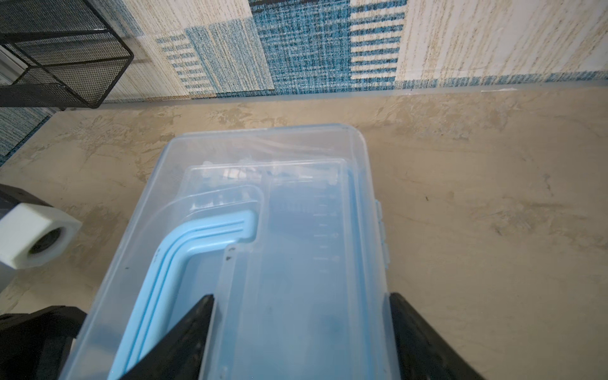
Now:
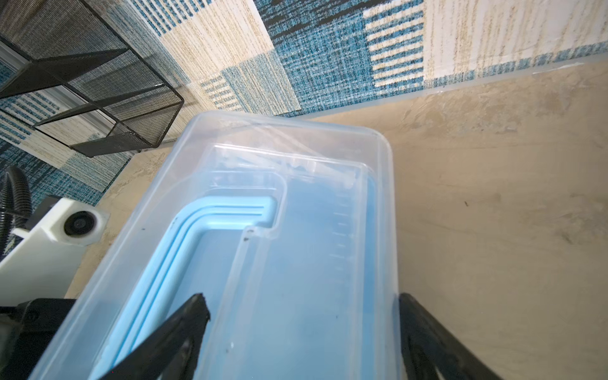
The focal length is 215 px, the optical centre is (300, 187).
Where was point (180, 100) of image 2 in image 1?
[129, 54]
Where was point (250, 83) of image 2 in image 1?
[219, 50]
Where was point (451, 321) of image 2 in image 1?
[411, 299]
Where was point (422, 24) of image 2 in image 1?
[402, 26]
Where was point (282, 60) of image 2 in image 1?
[260, 31]
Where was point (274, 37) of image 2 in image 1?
[253, 4]
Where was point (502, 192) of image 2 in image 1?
[455, 191]
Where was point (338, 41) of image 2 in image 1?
[322, 24]
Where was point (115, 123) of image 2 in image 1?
[27, 67]
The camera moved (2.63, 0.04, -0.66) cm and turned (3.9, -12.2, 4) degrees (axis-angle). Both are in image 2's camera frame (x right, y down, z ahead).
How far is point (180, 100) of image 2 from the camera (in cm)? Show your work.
Same point in image 1: (129, 54)
Lens distortion: small, but non-square pixels can throw off triangulation
Depth ≈ 46.0 cm
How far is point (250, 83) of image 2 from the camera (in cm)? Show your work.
Same point in image 1: (219, 50)
Lens distortion: small, but non-square pixels can throw off triangulation
Depth ≈ 41.3 cm
